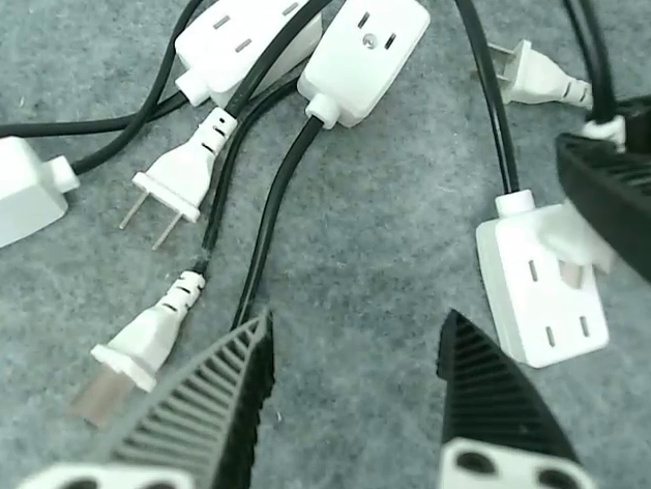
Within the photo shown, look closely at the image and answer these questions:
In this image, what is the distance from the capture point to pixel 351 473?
14.1 cm

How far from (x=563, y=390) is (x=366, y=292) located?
0.235ft

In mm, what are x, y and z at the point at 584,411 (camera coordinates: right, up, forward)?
(84, -54, 156)

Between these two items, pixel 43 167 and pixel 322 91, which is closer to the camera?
pixel 43 167

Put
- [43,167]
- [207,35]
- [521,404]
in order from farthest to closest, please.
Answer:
[207,35] > [43,167] > [521,404]

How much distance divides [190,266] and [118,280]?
2.1 centimetres

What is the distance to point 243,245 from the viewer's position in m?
0.15

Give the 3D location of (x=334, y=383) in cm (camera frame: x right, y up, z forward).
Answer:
(0.3, -4.3, 14.5)

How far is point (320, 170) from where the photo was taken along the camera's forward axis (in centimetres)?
15.6

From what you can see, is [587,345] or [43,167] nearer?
[43,167]

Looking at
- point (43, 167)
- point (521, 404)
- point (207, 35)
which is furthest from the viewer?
point (207, 35)

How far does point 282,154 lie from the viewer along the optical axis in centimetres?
15.5

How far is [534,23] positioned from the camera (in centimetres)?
17.1

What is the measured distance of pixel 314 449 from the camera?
0.14 m

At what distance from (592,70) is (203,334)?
12.2 cm

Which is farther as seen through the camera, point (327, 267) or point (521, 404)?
point (327, 267)

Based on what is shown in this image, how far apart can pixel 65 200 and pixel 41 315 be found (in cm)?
3.4

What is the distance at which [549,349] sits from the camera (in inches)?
5.87

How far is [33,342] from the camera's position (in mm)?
133

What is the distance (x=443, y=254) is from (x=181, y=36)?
111 mm

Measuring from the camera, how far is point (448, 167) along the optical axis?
6.29 inches

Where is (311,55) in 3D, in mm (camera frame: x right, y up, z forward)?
(-5, 66, 164)

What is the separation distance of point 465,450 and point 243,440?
0.04 meters
